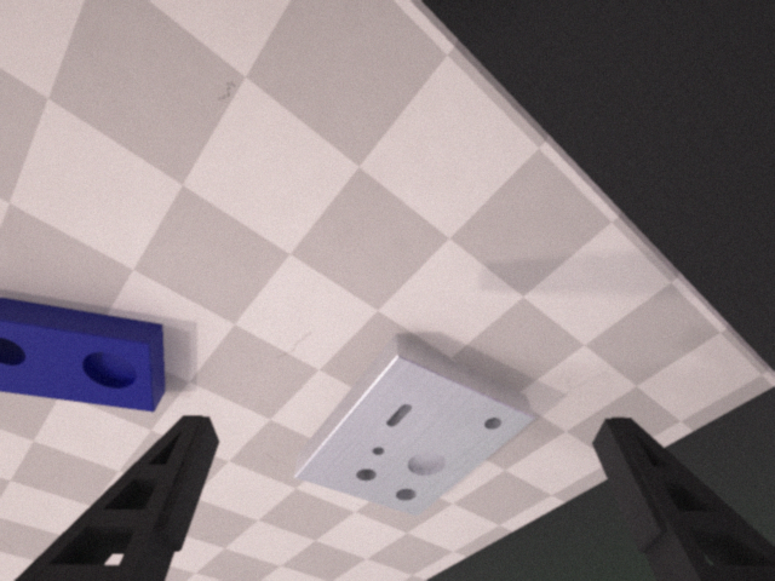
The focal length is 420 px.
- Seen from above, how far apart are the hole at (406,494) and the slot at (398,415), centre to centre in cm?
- around 6 centimeters
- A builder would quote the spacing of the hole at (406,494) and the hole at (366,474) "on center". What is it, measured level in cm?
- around 3 centimeters
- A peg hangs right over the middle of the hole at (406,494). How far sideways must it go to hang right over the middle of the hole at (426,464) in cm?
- around 3 centimeters
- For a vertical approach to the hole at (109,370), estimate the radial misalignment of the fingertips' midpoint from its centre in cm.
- around 11 centimeters
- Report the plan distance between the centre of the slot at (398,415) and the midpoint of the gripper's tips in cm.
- around 5 centimeters
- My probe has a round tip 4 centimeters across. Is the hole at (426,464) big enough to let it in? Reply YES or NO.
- NO
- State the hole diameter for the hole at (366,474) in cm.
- around 1 centimeter
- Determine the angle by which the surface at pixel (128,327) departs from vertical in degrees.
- around 0 deg
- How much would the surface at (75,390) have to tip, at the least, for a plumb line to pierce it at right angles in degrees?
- around 0 deg
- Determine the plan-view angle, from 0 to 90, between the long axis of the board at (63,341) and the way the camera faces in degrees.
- around 72 deg
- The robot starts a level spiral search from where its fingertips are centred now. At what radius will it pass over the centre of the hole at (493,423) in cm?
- around 8 centimeters
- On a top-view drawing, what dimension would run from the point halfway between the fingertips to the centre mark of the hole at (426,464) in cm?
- around 9 centimeters
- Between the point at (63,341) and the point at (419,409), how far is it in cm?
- around 14 centimeters
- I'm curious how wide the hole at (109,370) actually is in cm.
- around 2 centimeters
